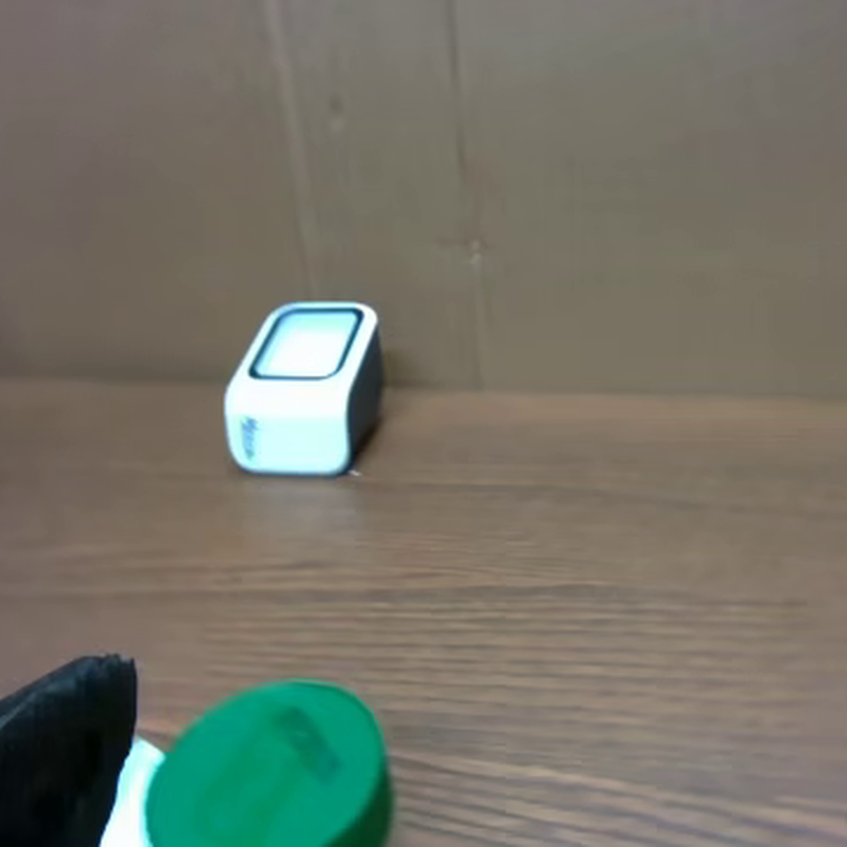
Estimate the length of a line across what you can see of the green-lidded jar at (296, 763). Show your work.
Physical size ≈ 6.4 cm
Endpoints: (163, 763), (387, 763)
Size in the image = 387 - 163 = 224 px
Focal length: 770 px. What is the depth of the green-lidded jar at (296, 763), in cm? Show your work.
Distance from the camera = focal length · physical size / size in the image = 770 · 6.4 / 224 = 22.0 cm
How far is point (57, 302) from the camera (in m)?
0.731
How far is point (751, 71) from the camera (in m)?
0.510
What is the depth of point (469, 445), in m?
0.564
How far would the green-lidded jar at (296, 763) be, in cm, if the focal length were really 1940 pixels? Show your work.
Distance from the camera = focal length · physical size / size in the image = 1940 · 6.4 / 224 = 55.4 cm
